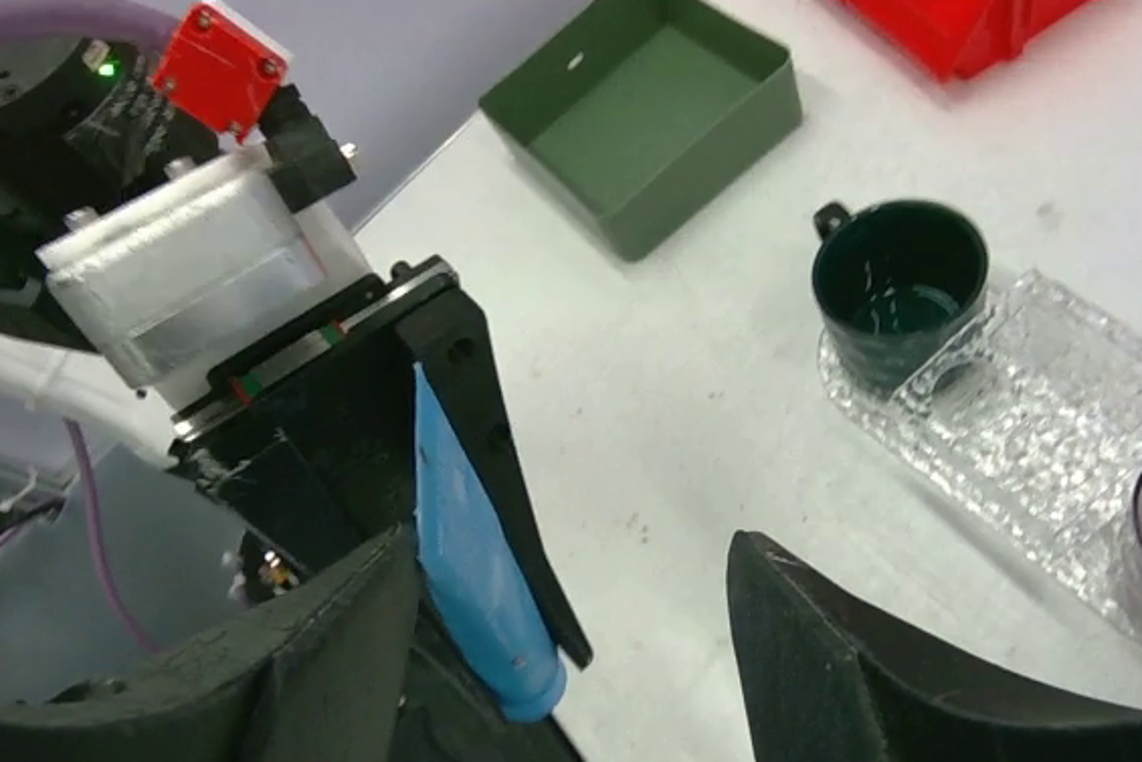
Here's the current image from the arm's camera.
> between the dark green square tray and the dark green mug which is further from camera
The dark green square tray
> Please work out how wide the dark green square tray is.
Roughly 19.2 centimetres
